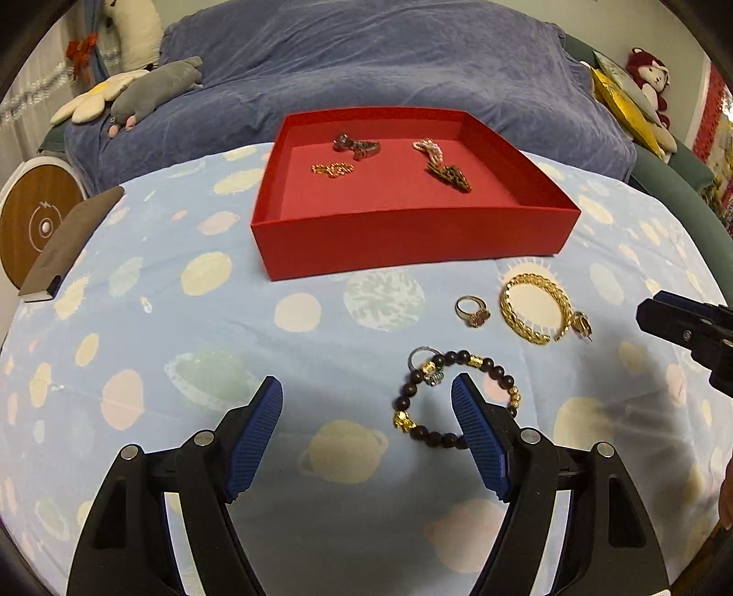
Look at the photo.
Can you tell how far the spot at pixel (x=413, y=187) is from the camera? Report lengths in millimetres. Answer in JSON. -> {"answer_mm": 259}
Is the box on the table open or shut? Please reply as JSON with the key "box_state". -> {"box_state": "open"}
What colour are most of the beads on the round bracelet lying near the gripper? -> Dark brown
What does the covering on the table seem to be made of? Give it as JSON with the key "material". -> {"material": "fabric"}
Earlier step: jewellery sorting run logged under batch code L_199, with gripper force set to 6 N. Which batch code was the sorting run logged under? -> L_199
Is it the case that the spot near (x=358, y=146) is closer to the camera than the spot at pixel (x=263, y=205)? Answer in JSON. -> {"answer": false}
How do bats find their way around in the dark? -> Many bats use echolocation, making high-pitched calls and listening for the echoes.
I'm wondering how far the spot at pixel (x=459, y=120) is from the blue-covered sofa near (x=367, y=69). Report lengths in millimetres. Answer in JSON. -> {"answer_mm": 649}
